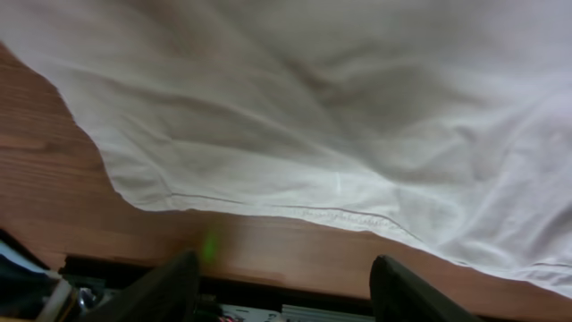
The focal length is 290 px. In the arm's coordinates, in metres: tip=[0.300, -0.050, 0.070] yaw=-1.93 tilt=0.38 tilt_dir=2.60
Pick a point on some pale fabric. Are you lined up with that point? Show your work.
Pale fabric: at (350, 114)
Spot straight below the gripper: (297, 112)
Offset right in the image ≈ 0.028 m
Offset up in the image ≈ 0.001 m
Image right, in the arm's axes = (cos(yaw), sin(yaw)) = (cos(-1.93), sin(-1.93)) = (-0.352, -0.936)
Image up, in the arm's axes = (-sin(yaw), cos(yaw)) = (0.936, -0.352)
Move = offset right × image right + offset up × image up = 0.028 × (-0.352, -0.936) + 0.001 × (0.936, -0.352) = (-0.009, -0.027) m
New position = tip + move = (0.300, -0.050) + (-0.009, -0.027) = (0.291, -0.077) m
Distance to move = √((-0.009)² + (-0.027)²) = 0.028 m
Lined up (within 0.02 m)? 0.028 ≥ 0.02, so no
